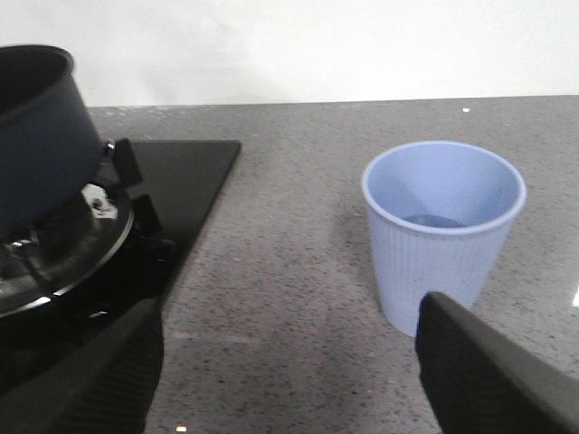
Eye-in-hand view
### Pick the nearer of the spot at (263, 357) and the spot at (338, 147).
the spot at (263, 357)

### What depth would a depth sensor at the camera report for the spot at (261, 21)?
roughly 504 millimetres

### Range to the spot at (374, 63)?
roughly 518 millimetres

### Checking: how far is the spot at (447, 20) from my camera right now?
roughly 476 millimetres

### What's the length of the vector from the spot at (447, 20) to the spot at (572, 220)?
roughly 246 millimetres

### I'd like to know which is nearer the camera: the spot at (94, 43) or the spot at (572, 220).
the spot at (572, 220)

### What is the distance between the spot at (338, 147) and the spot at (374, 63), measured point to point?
roughly 121 millimetres

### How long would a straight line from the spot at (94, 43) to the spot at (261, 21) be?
roughly 212 millimetres

